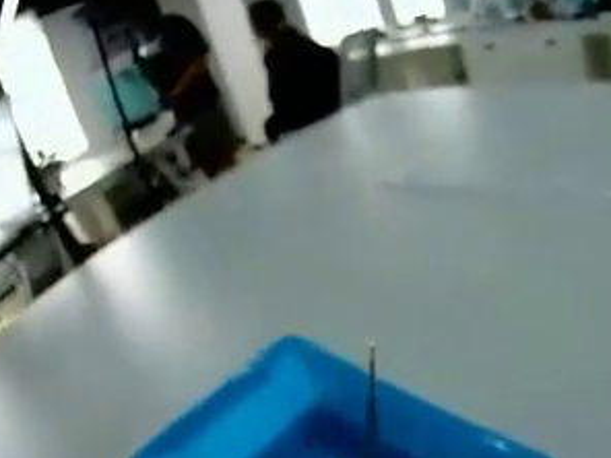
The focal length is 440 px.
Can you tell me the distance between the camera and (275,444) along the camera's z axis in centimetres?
23.8

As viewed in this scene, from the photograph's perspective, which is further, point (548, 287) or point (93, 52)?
point (93, 52)

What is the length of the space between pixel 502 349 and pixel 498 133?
0.469 meters

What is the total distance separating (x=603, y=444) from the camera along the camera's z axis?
0.530 feet

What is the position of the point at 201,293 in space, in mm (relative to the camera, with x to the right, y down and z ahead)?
(-113, 68, 460)

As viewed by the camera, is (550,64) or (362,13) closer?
(550,64)

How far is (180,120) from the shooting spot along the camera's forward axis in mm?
2439

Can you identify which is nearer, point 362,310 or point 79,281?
point 362,310

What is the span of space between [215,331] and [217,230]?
10.18 inches

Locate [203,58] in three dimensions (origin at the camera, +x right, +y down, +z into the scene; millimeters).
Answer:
(-671, -1084, 2602)

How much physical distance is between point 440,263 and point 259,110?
162.24 inches

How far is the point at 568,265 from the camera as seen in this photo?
0.974ft

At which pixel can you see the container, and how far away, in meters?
(263, 434), 0.236 meters

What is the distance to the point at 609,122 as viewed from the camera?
540 millimetres

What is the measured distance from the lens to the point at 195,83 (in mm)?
2530

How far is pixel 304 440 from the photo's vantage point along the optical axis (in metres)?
0.235

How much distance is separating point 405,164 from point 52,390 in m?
0.539

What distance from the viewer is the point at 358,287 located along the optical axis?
370 millimetres
